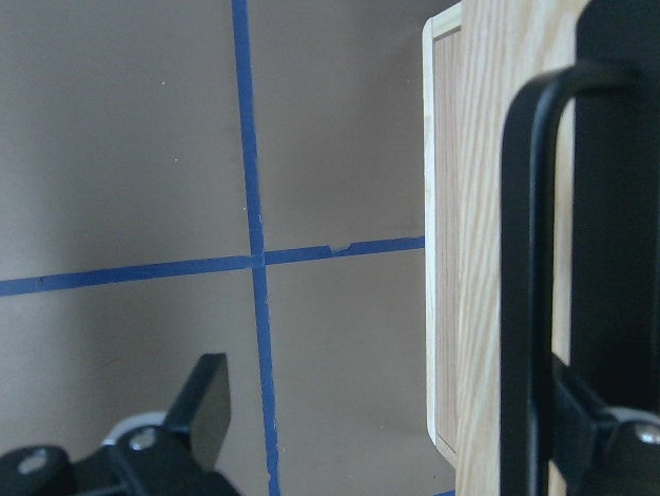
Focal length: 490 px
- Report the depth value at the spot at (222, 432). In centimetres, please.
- 13.8 cm.
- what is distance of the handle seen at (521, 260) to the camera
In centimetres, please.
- 12.3 cm.
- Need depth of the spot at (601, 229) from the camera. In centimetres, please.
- 14.0 cm.
